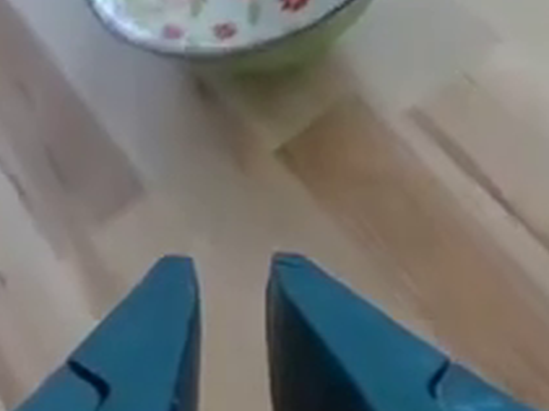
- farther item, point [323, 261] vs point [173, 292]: point [323, 261]
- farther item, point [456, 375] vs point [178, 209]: point [178, 209]
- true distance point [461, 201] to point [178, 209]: 9.9 cm
